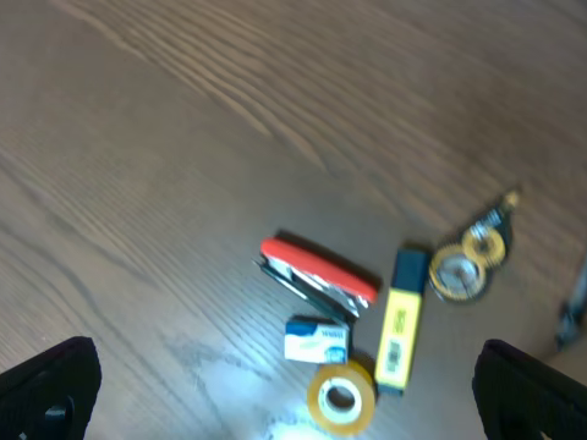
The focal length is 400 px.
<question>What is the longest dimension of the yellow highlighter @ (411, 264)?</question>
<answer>11.5 cm.</answer>
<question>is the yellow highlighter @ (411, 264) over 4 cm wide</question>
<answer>No.</answer>
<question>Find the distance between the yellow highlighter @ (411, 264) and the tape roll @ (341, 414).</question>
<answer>13.4 cm.</answer>
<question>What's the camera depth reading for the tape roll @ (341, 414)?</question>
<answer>31.9 cm.</answer>
